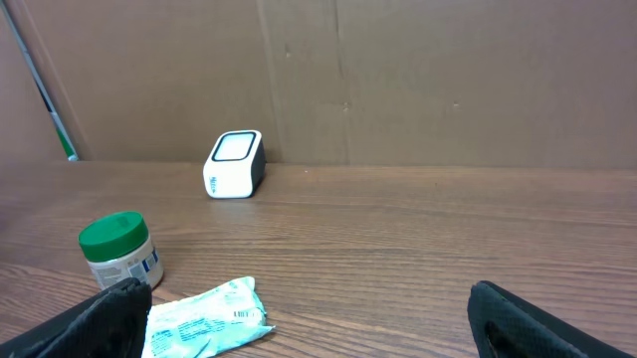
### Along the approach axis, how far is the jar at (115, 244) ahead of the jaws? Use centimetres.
around 20.5 cm

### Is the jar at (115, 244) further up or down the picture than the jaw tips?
up

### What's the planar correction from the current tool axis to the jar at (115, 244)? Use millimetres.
left: 212 mm / down: 133 mm

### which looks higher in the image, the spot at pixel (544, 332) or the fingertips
the fingertips

